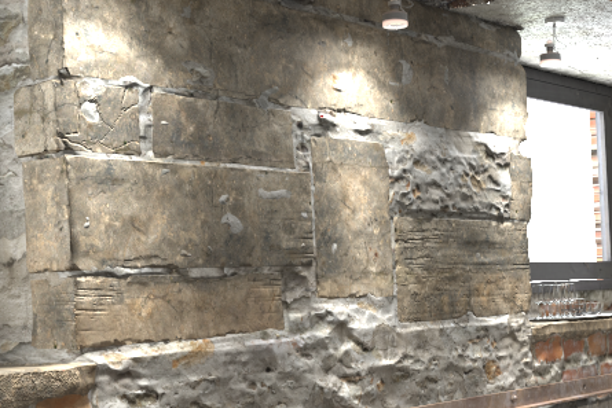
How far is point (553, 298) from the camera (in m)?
4.749
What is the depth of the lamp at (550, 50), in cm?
430.8
